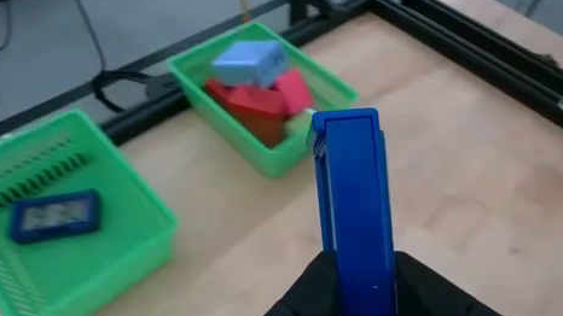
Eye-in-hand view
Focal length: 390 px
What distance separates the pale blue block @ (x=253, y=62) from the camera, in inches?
13.8 inches.

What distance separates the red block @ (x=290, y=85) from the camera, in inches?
14.6 inches.

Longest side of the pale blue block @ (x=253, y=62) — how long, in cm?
7.0 centimetres.

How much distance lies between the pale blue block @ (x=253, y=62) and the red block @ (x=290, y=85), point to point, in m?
0.041 metres.

